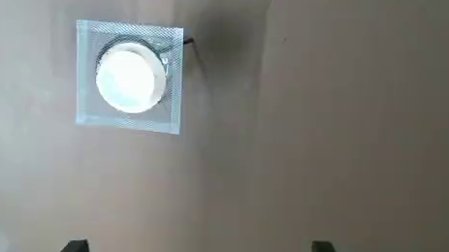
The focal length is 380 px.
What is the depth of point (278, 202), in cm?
61.4
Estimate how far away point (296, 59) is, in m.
0.558
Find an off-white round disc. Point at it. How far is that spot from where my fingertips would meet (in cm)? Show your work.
Where the fingertips would meet: pixel (203, 245), depth: about 15.6 cm
Off-white round disc: pixel (131, 80), depth: about 42.5 cm
Ahead = object depth - fingertip depth = 42.5 - 15.6 = 26.9 cm
Right of the fingertips: about -9.6 cm
Down from the fingertips: about -9.2 cm
Total distance = sqrt(ahead^2 + right^2 + down^2) = sqrt(26.9^2 + (-9.6)^2 + (-9.2)^2) = 30.0 cm
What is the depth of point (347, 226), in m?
0.618
